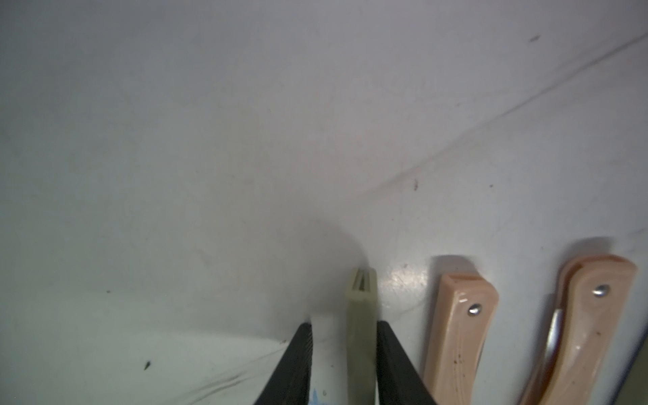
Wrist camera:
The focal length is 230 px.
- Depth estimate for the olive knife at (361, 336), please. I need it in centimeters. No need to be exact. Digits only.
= 7
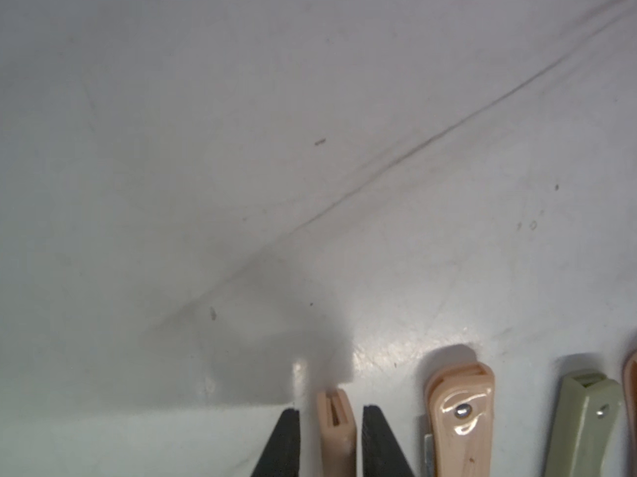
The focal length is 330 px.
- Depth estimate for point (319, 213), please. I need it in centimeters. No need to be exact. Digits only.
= 9
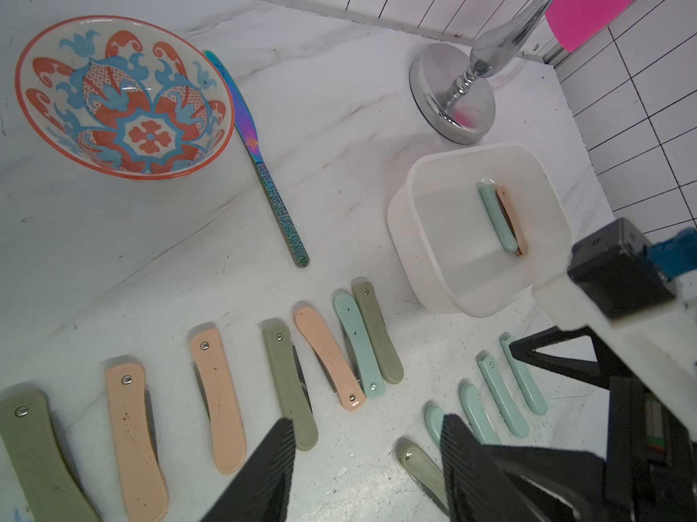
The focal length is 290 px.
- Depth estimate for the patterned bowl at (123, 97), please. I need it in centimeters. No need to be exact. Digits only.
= 24
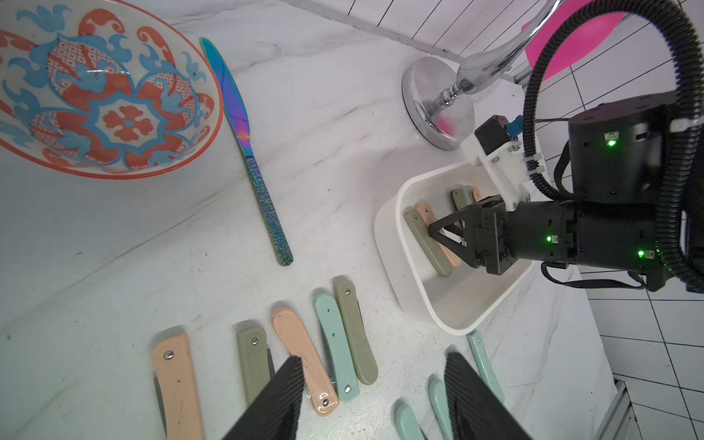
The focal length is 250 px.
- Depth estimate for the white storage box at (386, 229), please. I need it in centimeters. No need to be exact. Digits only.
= 27
